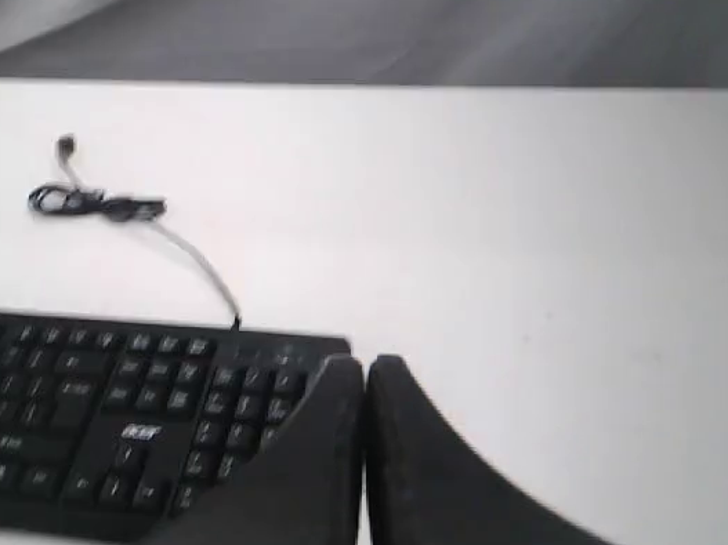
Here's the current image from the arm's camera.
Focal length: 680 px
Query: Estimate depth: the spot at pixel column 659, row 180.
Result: 55.1cm.
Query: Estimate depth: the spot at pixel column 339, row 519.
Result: 6.6cm.
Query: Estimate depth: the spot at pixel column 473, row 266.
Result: 50.3cm.
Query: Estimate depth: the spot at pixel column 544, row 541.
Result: 6.2cm.
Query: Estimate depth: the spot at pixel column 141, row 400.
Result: 41.7cm.
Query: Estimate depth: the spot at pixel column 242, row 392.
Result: 41.7cm.
